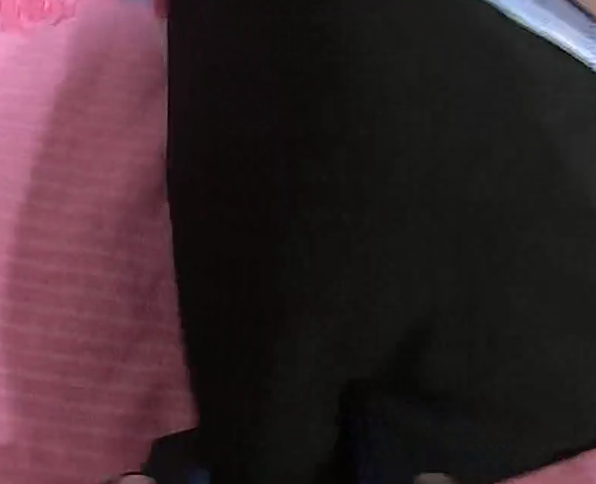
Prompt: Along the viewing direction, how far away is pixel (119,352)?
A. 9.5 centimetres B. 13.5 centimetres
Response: B.

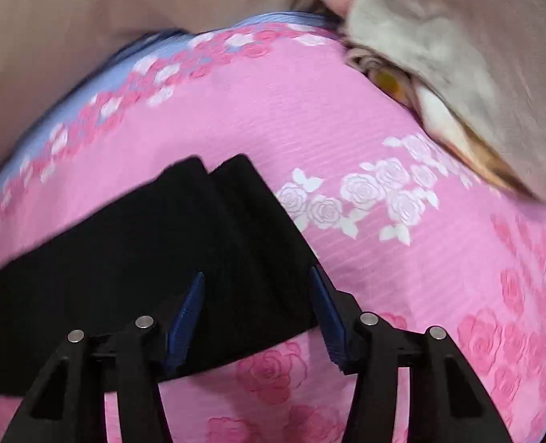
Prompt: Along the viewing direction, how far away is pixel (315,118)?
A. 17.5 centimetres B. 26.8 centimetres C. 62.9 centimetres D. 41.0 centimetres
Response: A.

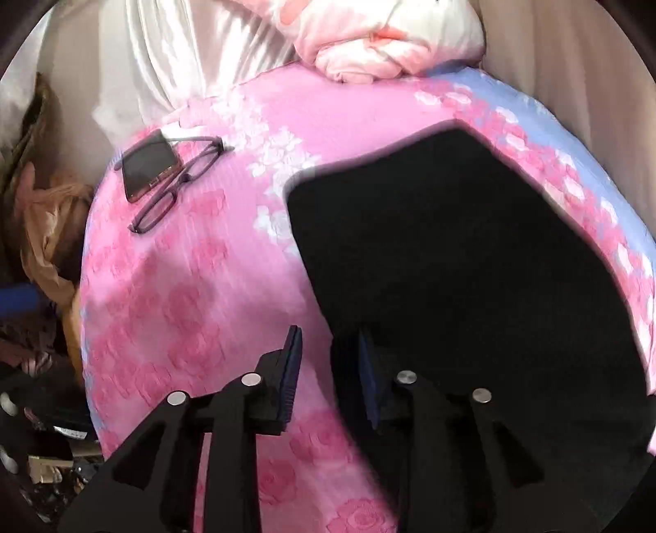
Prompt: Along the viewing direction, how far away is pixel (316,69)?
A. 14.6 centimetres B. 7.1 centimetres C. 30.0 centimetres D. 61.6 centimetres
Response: C.

